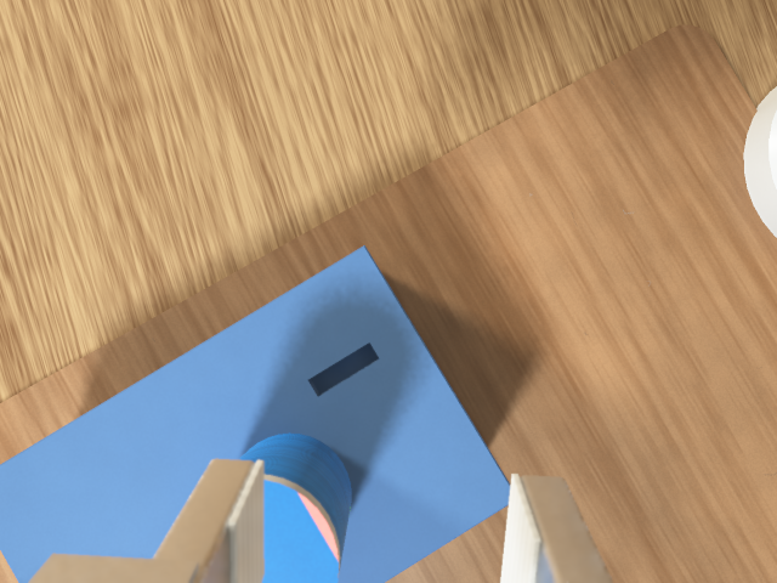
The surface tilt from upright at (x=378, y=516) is 90 degrees.
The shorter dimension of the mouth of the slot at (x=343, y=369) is 0.006 m.
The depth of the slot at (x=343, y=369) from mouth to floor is 0.007 m.
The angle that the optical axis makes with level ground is 87 degrees.
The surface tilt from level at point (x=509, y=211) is 0 degrees.
